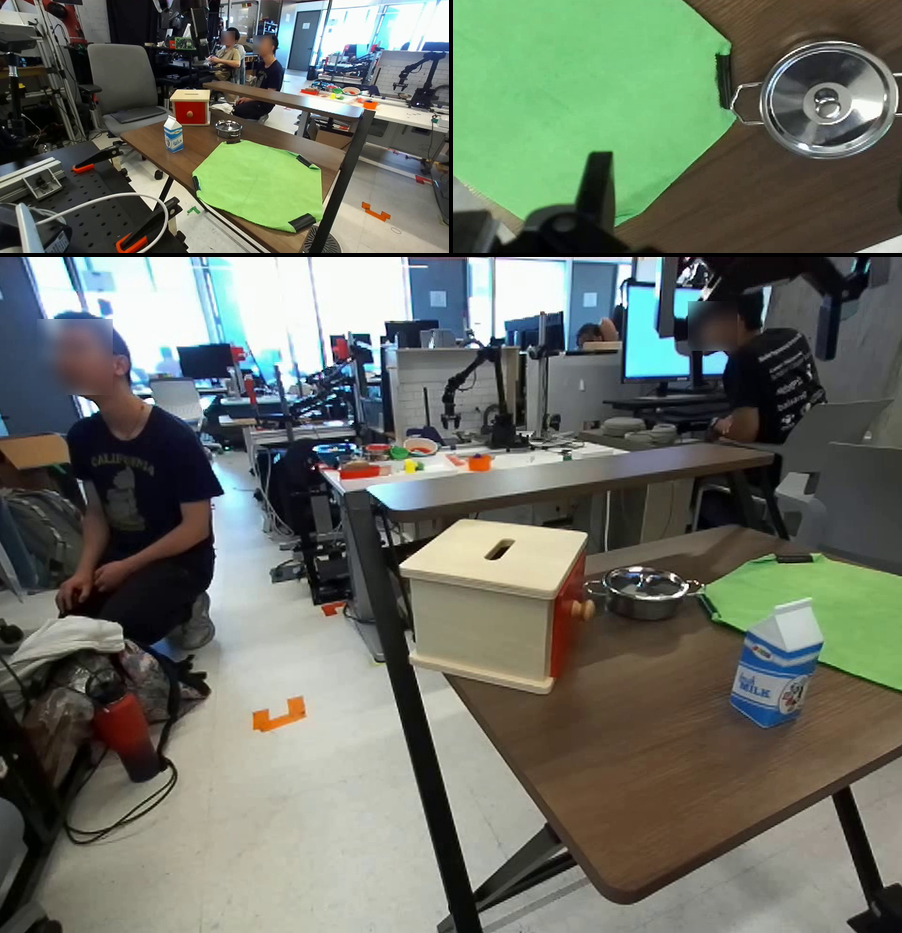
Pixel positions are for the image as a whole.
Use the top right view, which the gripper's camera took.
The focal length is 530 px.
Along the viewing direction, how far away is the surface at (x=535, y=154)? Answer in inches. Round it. 20 inches.
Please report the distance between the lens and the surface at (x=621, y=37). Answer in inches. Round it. 17 inches.
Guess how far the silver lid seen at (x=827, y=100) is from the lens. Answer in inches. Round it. 16 inches.
